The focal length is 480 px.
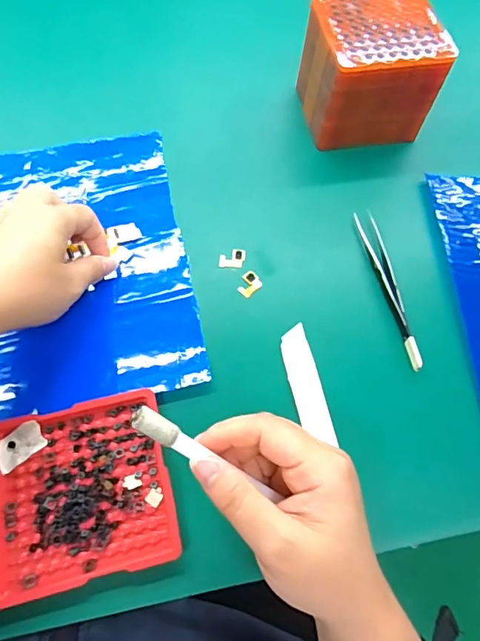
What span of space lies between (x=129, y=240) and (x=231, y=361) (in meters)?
0.12

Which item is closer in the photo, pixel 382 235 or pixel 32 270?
pixel 32 270

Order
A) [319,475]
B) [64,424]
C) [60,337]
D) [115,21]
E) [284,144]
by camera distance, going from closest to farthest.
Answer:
[319,475], [64,424], [60,337], [284,144], [115,21]

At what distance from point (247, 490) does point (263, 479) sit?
0.04 m

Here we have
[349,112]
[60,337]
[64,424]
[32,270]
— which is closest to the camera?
[32,270]

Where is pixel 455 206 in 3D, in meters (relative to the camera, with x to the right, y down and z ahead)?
(0.170, -0.090, 0.375)

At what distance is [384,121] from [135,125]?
206mm

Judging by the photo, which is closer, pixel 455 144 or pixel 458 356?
pixel 458 356

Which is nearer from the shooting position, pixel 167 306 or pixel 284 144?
pixel 167 306

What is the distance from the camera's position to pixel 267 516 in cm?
21.1

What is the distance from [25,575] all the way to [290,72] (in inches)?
17.19

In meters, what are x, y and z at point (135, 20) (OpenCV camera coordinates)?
(-0.103, -0.297, 0.474)

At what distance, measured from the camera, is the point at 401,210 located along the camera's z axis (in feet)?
1.24

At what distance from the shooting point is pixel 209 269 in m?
0.35

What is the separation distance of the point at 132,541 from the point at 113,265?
0.590 ft

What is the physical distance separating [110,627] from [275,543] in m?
0.18

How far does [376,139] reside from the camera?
396 mm

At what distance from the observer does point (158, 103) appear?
42.5 cm

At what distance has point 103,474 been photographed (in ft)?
0.92

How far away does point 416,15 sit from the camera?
14.12 inches

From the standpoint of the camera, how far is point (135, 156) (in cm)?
39.1

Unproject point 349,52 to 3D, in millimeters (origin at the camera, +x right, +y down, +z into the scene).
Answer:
(77, -190, 338)

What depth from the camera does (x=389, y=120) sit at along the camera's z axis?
1.243 feet
